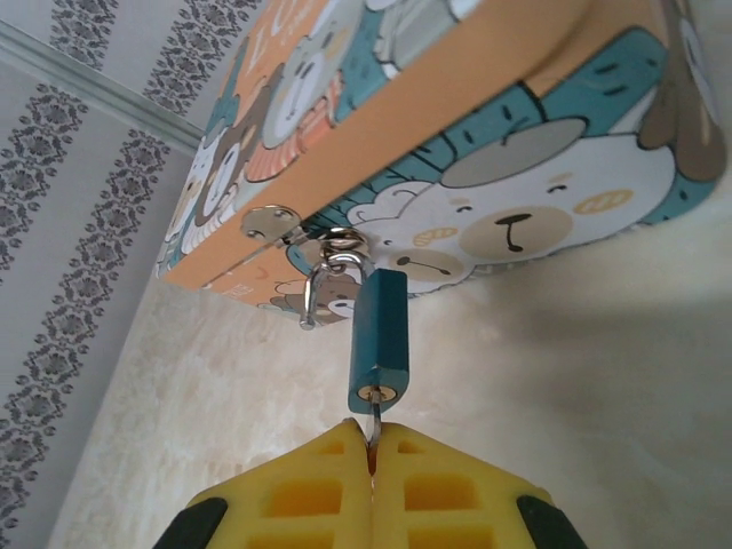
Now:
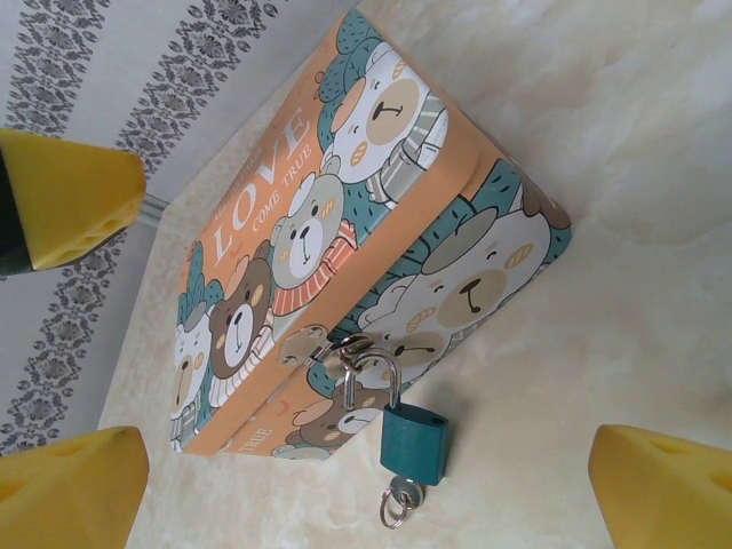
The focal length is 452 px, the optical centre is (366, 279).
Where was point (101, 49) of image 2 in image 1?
out of view
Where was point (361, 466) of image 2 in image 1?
hidden
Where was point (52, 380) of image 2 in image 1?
[84, 298]
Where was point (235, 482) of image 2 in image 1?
[232, 388]
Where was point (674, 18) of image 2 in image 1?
out of view
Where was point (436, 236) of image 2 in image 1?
moved
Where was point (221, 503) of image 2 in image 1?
[217, 410]
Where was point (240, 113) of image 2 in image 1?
hidden
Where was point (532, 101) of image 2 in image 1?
out of view
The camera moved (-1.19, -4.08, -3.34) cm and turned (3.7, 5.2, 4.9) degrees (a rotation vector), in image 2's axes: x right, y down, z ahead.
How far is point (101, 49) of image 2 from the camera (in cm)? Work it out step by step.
Match in image 1: out of view, so can't triangulate
Depth ≈ 52.1 cm
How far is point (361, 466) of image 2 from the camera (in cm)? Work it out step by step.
Match in image 1: hidden, so can't triangulate
Depth ≈ 20.3 cm
